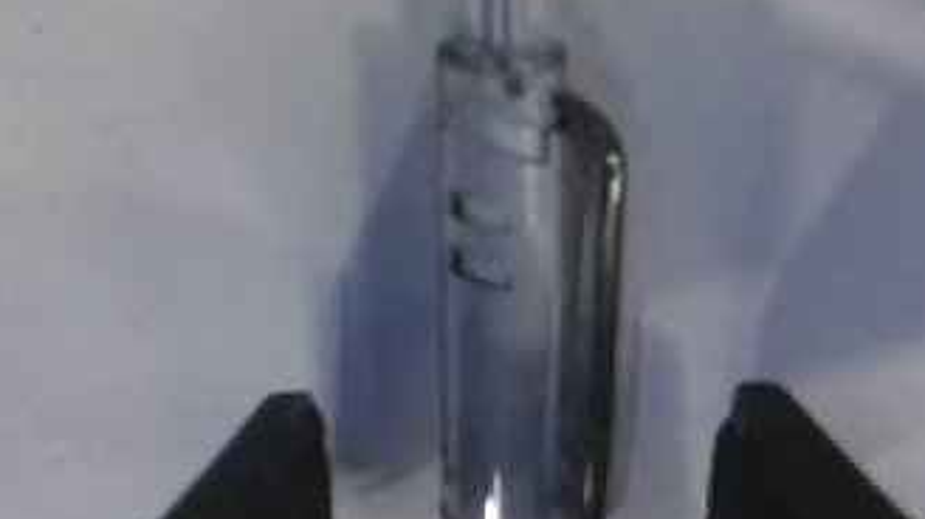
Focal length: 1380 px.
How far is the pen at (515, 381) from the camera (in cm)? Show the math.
Real size ≈ 1.5 cm
Edges: (443, 382), (615, 381)
Size in pixels = √((615 - 443)² + (382 - 381)²) = 172 px
Distance = focal length · real size / size in pixels = 1380 · 1.5 / 172 = 12.0 cm
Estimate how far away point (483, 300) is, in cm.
11.5
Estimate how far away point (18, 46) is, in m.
0.121
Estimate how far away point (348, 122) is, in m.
0.121
